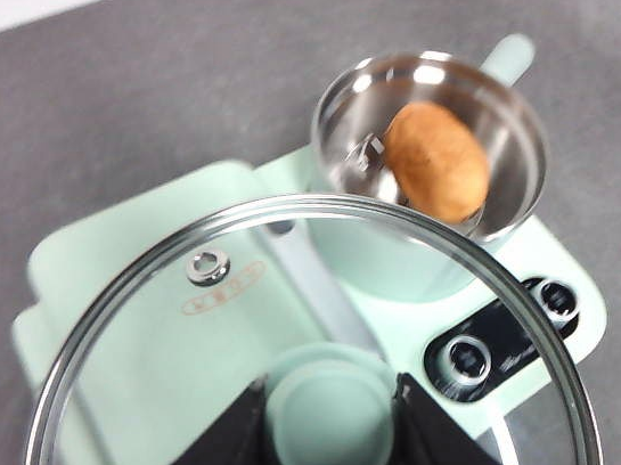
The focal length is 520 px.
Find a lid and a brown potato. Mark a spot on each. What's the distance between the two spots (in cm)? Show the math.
Lid: pixel (243, 299), depth ≈ 33.4 cm
Brown potato: pixel (434, 156), depth ≈ 34.0 cm
Difference across the image ≈ 15.6 cm
Depth difference = 34.0 − 33.4 = 0.6 cm
Distance = √(difference across the image² + depth difference²) = √(15.6² + 0.6²) = 15.6 cm
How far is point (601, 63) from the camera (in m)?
0.601
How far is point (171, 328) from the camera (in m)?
0.321
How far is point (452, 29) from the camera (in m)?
0.603
